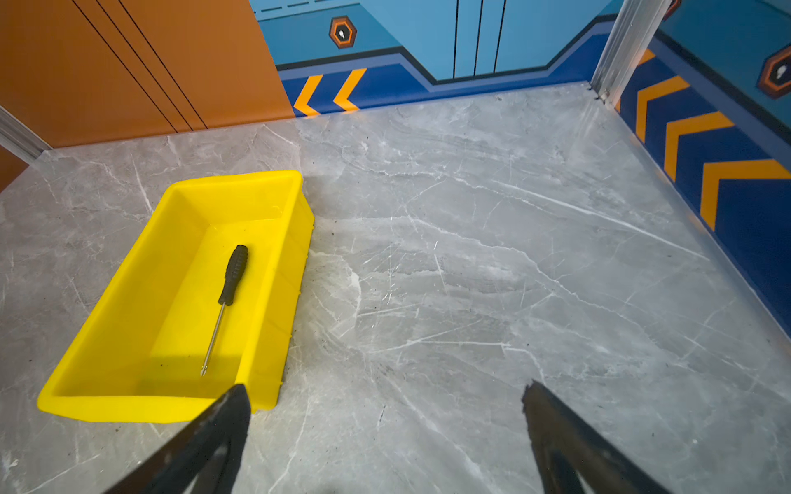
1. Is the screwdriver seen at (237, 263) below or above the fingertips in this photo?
above
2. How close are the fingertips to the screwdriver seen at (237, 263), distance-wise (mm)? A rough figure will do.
314 mm
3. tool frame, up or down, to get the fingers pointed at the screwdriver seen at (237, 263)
down
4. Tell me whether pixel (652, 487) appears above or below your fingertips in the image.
below
